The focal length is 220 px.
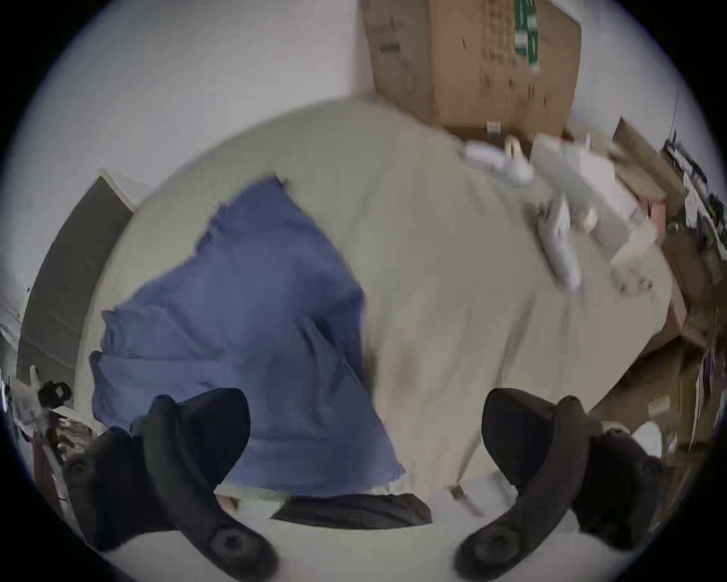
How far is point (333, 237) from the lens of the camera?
27.2cm

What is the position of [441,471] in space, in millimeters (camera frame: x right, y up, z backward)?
(69, -160, -139)

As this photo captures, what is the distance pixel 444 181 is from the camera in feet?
0.998

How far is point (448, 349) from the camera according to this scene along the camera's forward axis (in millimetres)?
191

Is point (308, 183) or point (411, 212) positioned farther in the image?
point (308, 183)

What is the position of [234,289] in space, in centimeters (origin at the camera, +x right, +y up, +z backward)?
(-17.1, 0.2, -25.3)

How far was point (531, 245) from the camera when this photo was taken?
231 millimetres

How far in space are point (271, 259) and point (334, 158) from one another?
10.17 inches

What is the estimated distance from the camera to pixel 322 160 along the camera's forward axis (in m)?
0.379

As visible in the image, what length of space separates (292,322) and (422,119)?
57.8 centimetres

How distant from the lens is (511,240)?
0.784 feet

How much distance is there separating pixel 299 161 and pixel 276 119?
59.4 cm

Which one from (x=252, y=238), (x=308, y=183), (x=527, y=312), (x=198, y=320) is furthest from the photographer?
(x=308, y=183)

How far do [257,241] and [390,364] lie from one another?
9.67 inches

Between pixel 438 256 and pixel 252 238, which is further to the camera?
pixel 252 238

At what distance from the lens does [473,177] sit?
0.999 feet

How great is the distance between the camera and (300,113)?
0.652 meters

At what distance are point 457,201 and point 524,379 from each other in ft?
0.817

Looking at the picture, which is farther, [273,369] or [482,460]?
[273,369]

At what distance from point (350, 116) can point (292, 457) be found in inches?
31.11

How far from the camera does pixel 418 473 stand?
5.59 inches

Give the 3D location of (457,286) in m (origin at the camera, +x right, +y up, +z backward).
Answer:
(0.102, 0.006, -0.220)

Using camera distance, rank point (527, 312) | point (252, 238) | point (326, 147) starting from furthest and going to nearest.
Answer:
point (326, 147) → point (252, 238) → point (527, 312)
